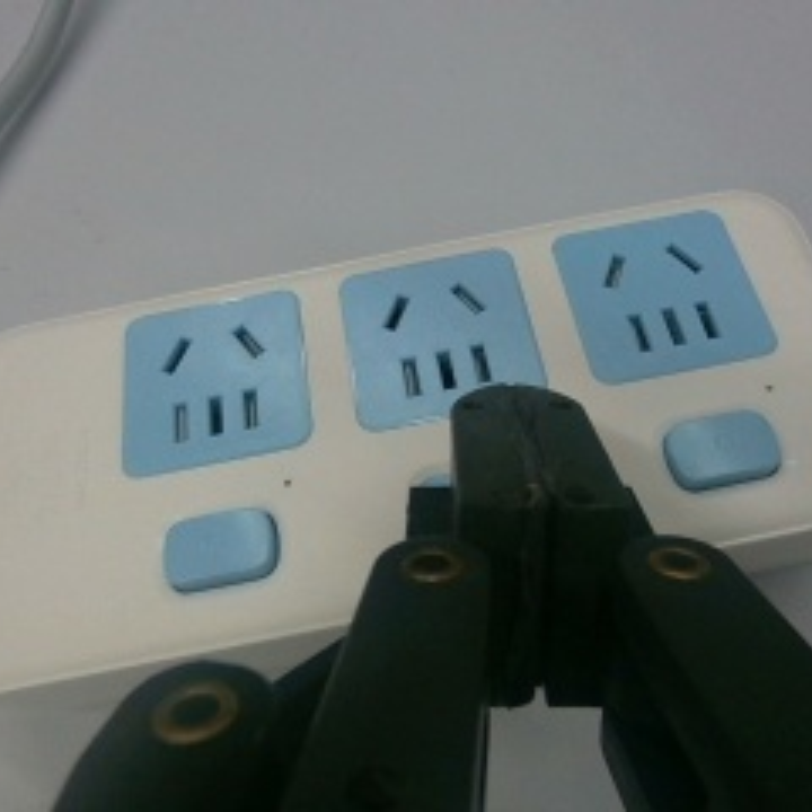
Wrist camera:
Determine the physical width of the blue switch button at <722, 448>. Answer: The physical width of the blue switch button at <722, 448> comes out to 0.011 m.
